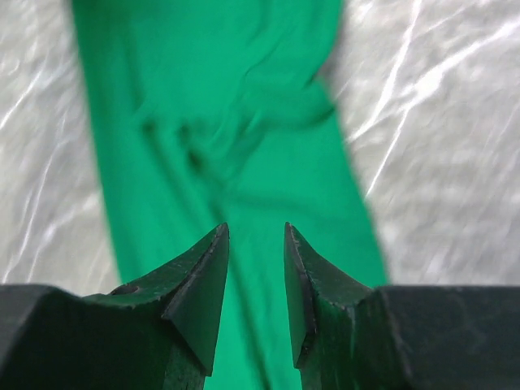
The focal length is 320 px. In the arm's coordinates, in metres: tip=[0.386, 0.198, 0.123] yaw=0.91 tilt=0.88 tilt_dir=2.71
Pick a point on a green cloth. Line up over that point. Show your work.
Green cloth: pixel (215, 127)
Where the gripper would land: (299, 213)
Error right in the picture ≈ -0.073 m
Error up in the picture ≈ 0.073 m
Picture right, in the arm's axes = (cos(yaw), sin(yaw)) = (cos(0.91), sin(0.91)) = (0.614, 0.790)
Picture up, in the arm's axes = (-sin(yaw), cos(yaw)) = (-0.790, 0.614)
Move = error right * picture right + error up * picture up = -0.073 * (0.614, 0.790) + 0.073 * (-0.790, 0.614) = (-0.102, -0.013) m
Goal = tip + move = (0.386, 0.198) + (-0.102, -0.013) = (0.284, 0.185) m
Distance to move = sqrt((-0.102)^2 + (-0.013)^2) = 0.103 m
Already lined up (within 0.02 m)? 0.103 >= 0.02, so no
